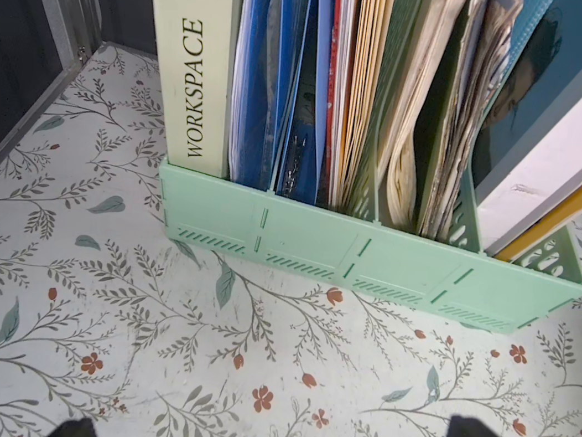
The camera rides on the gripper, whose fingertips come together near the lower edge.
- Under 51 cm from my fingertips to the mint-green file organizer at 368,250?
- yes
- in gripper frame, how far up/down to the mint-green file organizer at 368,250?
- down: 5.7 cm
